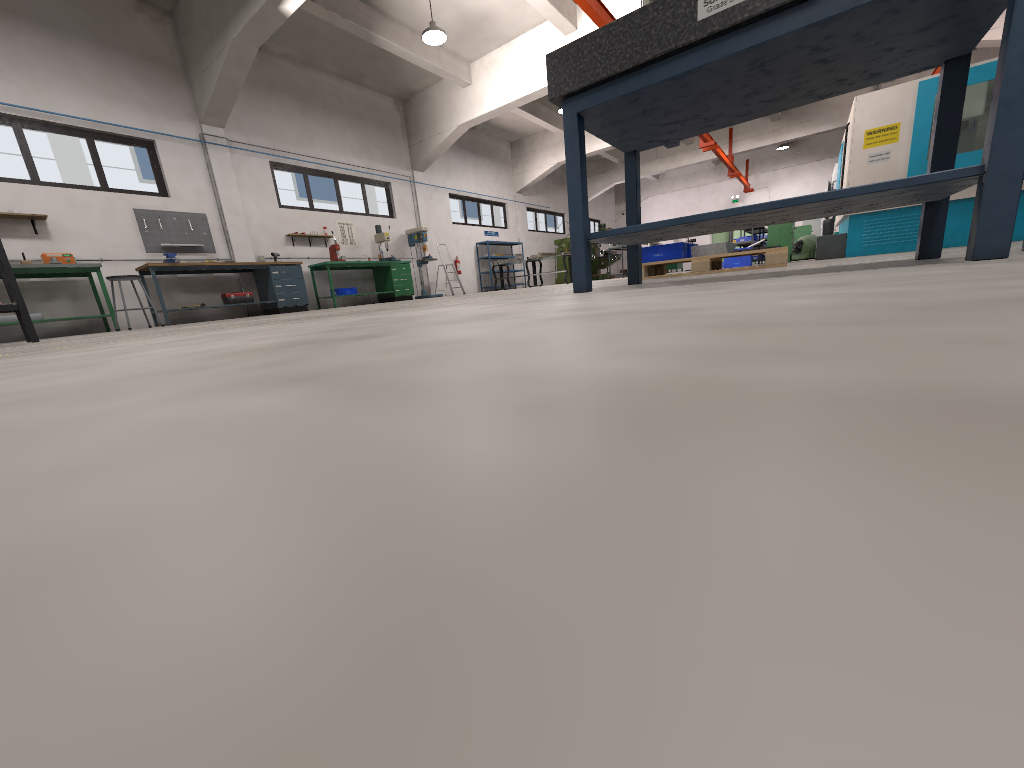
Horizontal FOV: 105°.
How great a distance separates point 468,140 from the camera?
36.718ft

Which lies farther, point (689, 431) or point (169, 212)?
point (169, 212)

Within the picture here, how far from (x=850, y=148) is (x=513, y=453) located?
6656 mm

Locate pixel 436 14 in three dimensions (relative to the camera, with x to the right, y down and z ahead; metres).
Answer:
(-1.253, -6.130, 6.556)

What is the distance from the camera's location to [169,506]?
109 mm

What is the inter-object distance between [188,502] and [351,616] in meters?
0.079

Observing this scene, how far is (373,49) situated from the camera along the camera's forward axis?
23.951ft

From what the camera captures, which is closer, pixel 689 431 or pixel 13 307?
pixel 689 431

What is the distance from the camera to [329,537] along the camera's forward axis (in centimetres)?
8.7

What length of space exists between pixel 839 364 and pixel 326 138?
32.796 ft

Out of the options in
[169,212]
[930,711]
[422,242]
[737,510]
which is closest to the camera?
[930,711]

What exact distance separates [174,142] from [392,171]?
13.660 ft

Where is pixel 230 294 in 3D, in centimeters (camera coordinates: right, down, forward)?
(-452.3, -143.8, 634.9)

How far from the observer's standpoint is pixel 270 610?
67 millimetres

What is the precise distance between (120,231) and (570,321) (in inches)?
313.66

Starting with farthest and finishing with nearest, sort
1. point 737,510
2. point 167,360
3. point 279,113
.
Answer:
point 279,113
point 167,360
point 737,510

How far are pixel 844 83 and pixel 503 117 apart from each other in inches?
444.93

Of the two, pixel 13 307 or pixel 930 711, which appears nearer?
pixel 930 711

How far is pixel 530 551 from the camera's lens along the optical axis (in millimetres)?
76

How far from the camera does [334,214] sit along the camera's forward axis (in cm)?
818.8

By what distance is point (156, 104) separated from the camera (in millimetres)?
5891

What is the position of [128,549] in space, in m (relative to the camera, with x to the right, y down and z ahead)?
(-0.088, 0.038, 0.090)

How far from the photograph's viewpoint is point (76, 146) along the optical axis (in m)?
6.589
